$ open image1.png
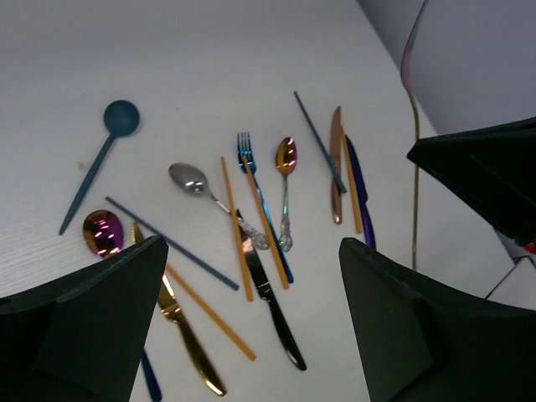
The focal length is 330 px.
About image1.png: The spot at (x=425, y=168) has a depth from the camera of 21.1 cm.
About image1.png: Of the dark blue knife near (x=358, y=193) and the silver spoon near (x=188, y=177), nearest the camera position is the silver spoon.
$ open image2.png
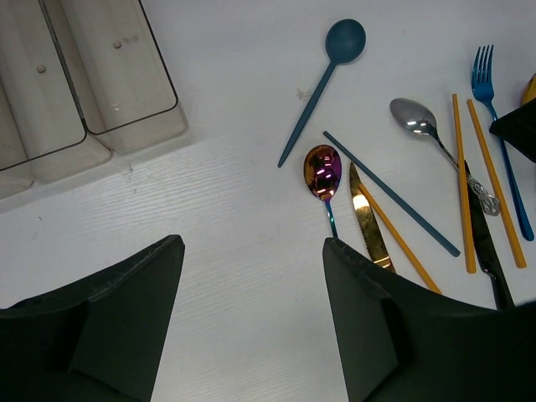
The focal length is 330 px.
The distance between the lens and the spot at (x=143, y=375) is 10.5 cm.
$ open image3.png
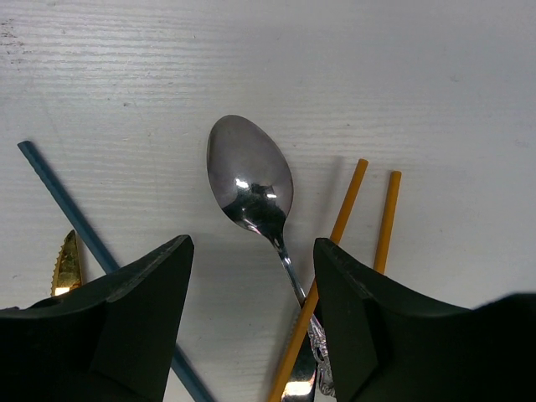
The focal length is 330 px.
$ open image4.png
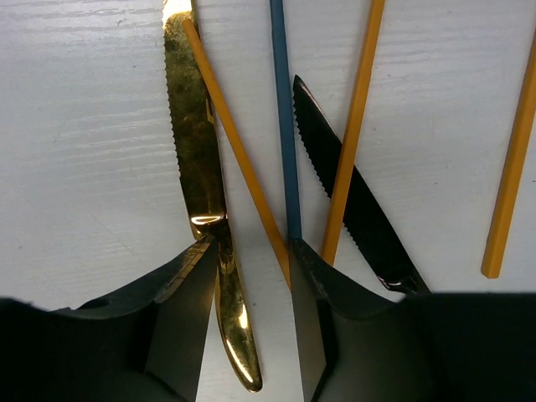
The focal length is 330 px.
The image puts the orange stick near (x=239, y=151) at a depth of 14.4 cm.
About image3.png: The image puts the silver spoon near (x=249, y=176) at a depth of 14.2 cm.
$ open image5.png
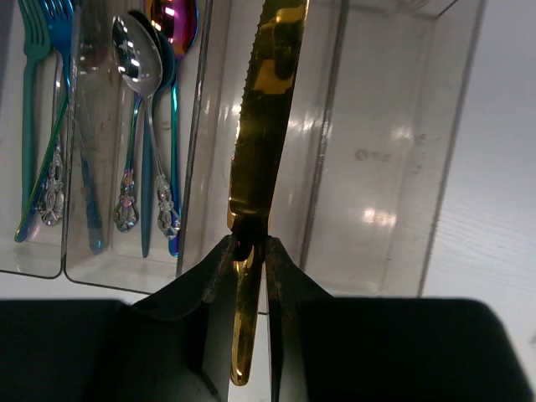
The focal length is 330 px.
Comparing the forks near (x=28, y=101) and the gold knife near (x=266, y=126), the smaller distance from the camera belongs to the gold knife.
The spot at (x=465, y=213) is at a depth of 26.3 cm.
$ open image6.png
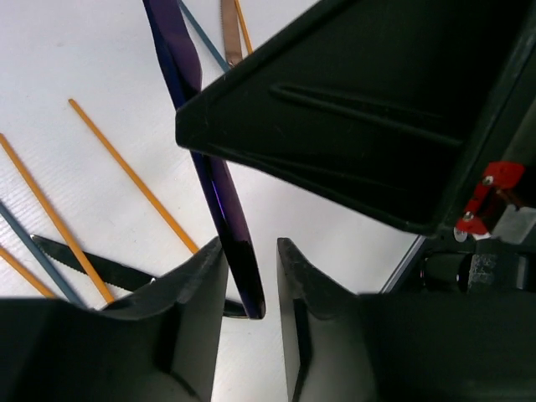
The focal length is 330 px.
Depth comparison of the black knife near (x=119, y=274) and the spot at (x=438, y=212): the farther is the black knife near (x=119, y=274).
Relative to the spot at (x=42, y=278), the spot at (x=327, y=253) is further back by 11.6 cm.
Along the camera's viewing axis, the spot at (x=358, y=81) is 7.9 cm out.
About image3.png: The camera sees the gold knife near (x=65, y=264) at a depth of 14.8 cm.
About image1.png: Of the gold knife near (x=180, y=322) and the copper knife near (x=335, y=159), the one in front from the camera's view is the gold knife.
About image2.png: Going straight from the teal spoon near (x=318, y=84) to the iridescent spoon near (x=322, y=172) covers 10.1 cm.
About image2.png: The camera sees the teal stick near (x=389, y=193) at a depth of 33.4 cm.
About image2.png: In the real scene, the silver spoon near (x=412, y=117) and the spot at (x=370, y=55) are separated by 8.4 cm, point to point.
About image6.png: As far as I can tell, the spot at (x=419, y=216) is 8.0 cm from the camera.
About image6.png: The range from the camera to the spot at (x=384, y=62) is 7.5 cm.
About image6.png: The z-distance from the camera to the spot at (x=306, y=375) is 6.4 cm.
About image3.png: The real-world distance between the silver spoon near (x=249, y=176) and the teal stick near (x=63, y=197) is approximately 8.3 cm.
